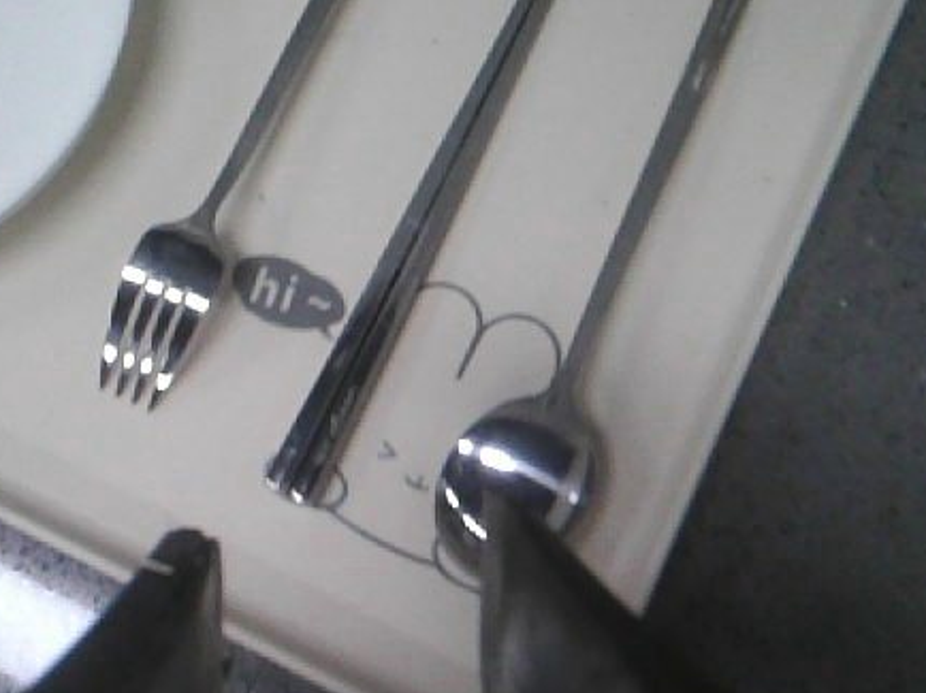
Input: If the robot turned its wrist camera as little as possible so that the fork at (x=176, y=271) just slipped out of view, would it turn left or right?
Output: Right
Input: To line the fork at (x=176, y=271) up vertically with the spoon at (x=530, y=455) in the picture, must the fork at (x=176, y=271) slide to the right?
Output: Yes
Input: From the camera's view, which side of the gripper is the spoon at (x=530, y=455) not on, left or right?
Output: Left
